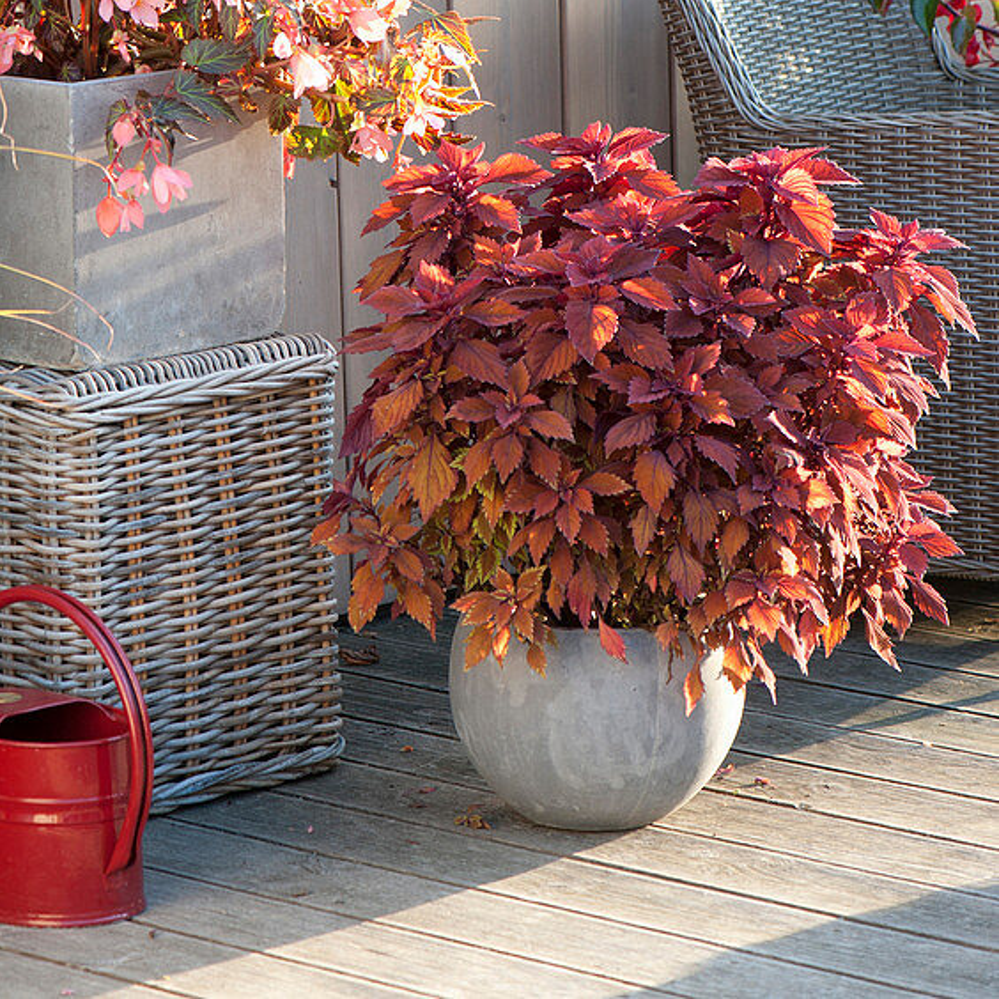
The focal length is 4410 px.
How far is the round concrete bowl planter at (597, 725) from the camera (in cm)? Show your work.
Opposite edges: (451, 710), (743, 710)
Actual size ≈ 28.2 cm
Size in pixels = 743 - 451 = 292 px
Depth = focal length × actual size / size in pixels = 4410 × 28.2 / 292 = 425.9 cm
